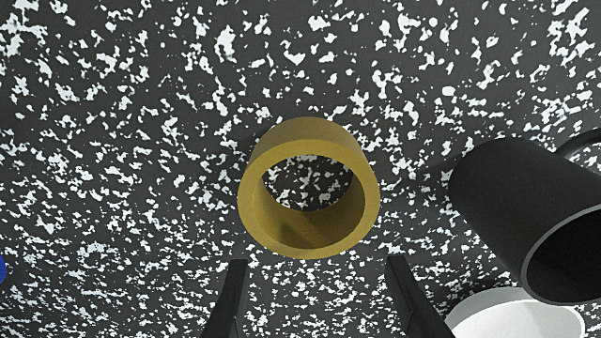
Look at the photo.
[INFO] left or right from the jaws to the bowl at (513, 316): right
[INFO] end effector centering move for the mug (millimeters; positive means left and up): (-123, +24)
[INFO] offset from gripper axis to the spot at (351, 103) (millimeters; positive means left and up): (-30, +65)
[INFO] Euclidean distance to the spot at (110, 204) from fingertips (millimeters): 202
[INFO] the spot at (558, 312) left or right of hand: right
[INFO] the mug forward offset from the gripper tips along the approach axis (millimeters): 20
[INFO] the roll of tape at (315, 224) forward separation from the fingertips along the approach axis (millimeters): 75
